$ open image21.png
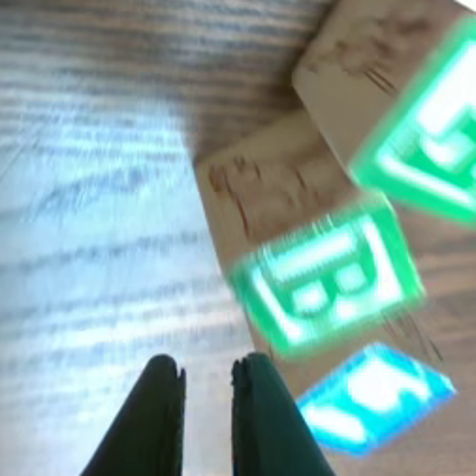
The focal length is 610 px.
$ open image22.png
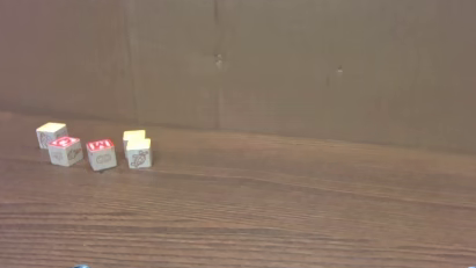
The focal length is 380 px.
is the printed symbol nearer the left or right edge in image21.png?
Right
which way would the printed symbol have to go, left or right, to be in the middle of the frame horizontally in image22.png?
Right
